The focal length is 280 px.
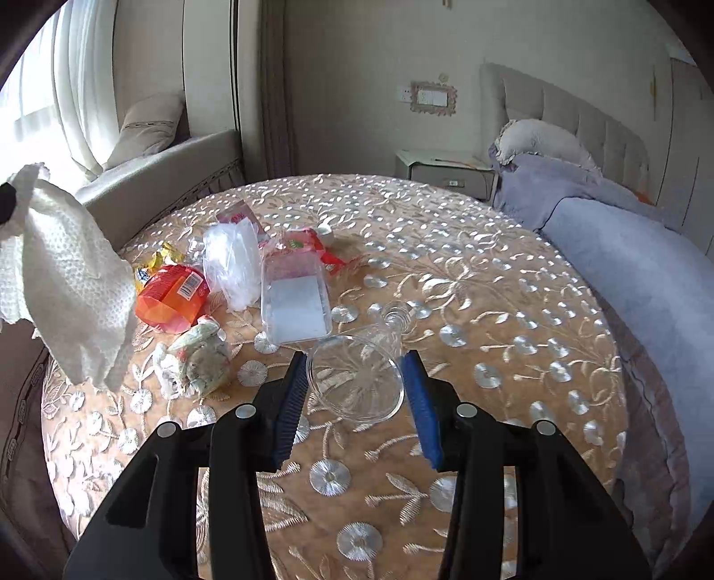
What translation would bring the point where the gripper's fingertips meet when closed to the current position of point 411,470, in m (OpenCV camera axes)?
(0.033, 0.073, 0.012)

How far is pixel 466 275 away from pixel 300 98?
1.43m

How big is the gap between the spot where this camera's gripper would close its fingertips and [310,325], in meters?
0.11

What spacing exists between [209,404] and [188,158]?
2.505 feet

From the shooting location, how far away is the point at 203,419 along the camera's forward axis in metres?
0.16

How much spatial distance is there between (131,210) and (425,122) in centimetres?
148.0

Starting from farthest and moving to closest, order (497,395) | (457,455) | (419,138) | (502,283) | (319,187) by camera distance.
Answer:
(419,138)
(319,187)
(502,283)
(497,395)
(457,455)

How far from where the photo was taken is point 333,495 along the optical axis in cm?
13.0

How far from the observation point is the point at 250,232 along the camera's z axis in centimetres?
23.1

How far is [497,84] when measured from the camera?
3.397ft

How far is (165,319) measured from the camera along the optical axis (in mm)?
210

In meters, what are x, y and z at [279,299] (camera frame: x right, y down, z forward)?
(-0.073, 0.006, 0.256)

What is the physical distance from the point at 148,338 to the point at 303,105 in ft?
4.79

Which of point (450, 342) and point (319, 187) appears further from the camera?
point (319, 187)

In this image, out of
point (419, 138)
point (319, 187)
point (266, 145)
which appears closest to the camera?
point (319, 187)

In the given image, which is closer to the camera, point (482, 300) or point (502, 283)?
point (482, 300)

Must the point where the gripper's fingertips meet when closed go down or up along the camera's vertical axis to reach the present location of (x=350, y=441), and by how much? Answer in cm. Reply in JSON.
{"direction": "down", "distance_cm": 5.9}

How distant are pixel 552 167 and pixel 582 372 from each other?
4.045 ft

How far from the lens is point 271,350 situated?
0.22 meters

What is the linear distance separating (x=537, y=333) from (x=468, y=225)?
0.23 m

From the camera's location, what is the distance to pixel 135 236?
403mm

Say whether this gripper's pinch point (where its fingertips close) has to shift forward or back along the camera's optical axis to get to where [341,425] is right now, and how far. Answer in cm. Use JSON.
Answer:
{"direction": "forward", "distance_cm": 3.8}

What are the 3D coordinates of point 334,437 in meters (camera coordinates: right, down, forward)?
(-0.014, 0.094, 0.160)

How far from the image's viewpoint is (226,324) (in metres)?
0.24

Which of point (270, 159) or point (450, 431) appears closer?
point (450, 431)

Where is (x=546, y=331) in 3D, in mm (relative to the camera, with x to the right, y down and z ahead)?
(189, 38, 223)

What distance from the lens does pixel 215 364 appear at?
0.17 m
